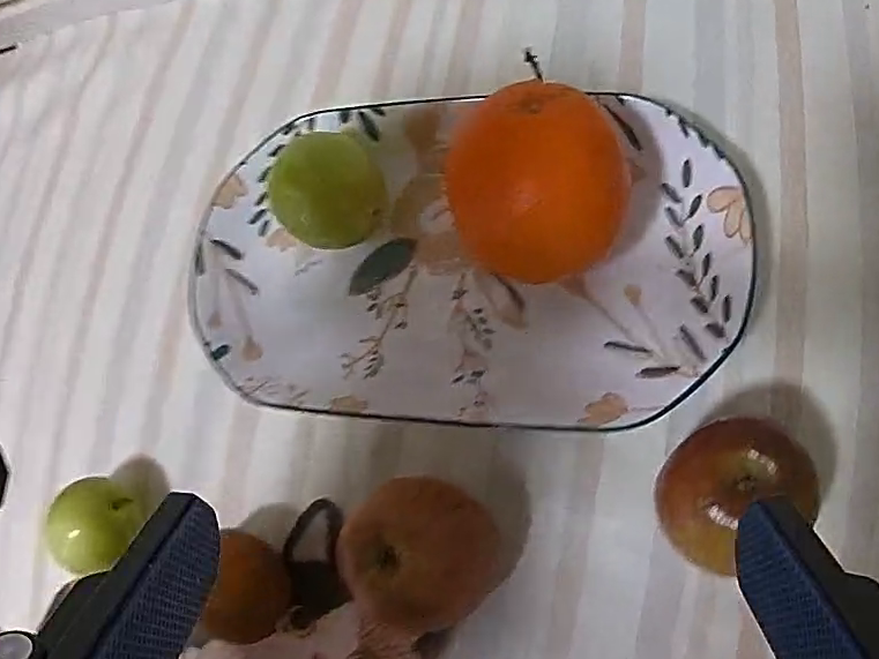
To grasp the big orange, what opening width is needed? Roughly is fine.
7 centimeters
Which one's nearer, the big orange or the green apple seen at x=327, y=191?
the big orange
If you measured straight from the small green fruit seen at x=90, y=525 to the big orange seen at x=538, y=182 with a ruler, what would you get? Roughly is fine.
27 centimeters
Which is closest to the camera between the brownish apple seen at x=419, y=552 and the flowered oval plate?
the brownish apple
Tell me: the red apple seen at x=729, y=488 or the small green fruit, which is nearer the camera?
the red apple
